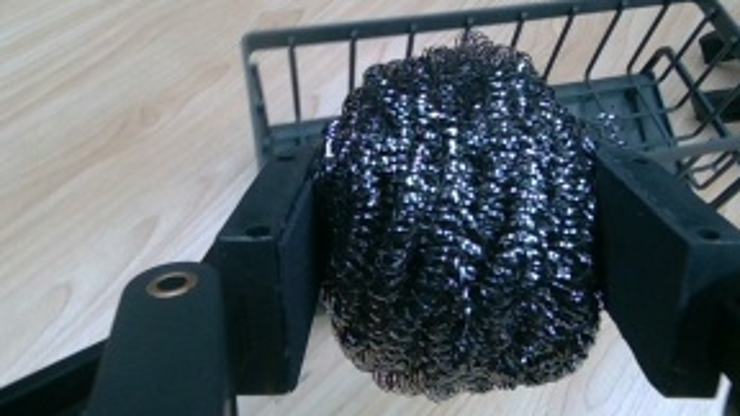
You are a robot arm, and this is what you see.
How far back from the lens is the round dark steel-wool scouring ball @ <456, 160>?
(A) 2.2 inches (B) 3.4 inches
(B)
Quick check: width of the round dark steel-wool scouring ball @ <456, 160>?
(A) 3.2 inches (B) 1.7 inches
(B)
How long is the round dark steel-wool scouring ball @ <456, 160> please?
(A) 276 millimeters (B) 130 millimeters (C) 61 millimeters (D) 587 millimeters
(C)
